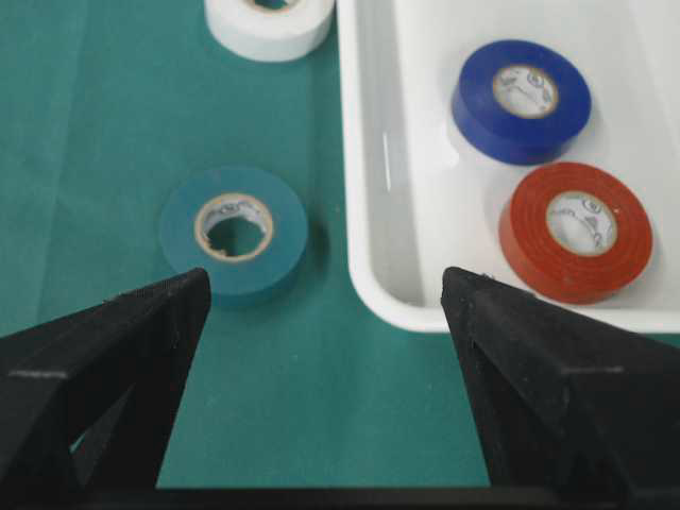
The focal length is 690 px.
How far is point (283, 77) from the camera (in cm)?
39.5
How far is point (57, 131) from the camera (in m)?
0.363
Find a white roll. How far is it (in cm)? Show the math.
Location: (271, 19)
Endpoints: (209, 31), (328, 31)
Span in the image = 328 - 209 = 119 px
Actual span ~ 6.9 cm
Depth = focal length * actual span / span in the image = 690 * 6.9 / 119 = 40.0 cm
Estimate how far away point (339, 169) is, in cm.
37.0
